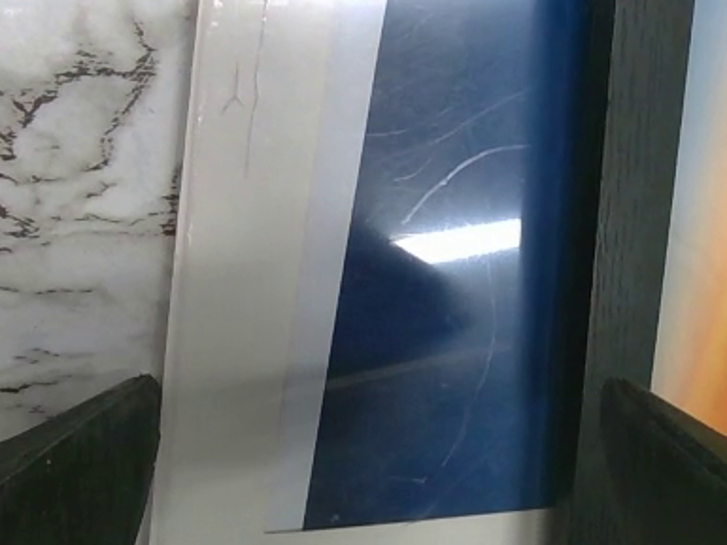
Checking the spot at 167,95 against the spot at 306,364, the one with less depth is the spot at 167,95.
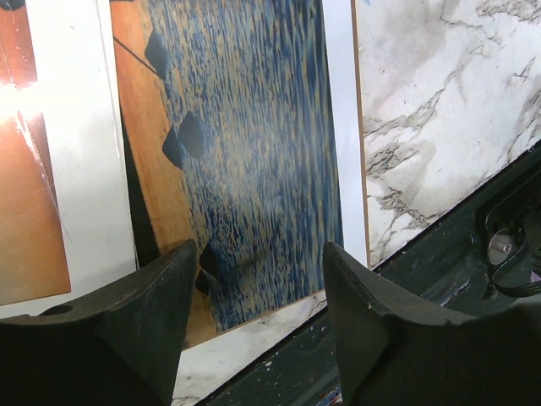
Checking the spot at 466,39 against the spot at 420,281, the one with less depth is the spot at 466,39.
